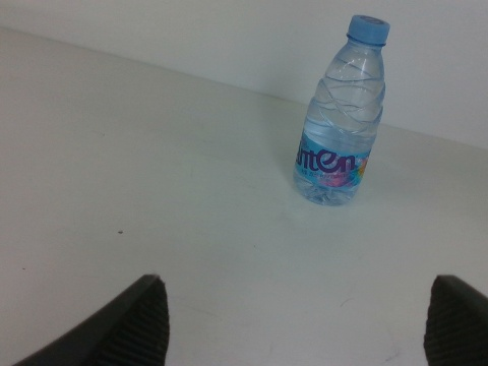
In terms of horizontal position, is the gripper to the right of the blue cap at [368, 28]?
no
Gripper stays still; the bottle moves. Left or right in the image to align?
left
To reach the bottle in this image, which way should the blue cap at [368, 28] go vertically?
down
